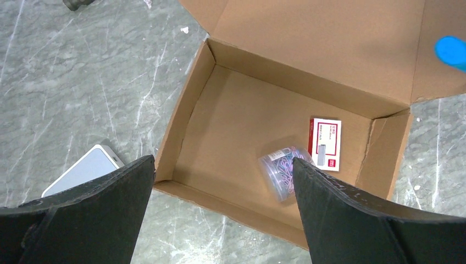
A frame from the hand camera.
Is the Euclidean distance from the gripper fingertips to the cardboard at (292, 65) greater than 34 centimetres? nope
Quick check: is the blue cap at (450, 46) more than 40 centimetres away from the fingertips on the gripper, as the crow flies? nope
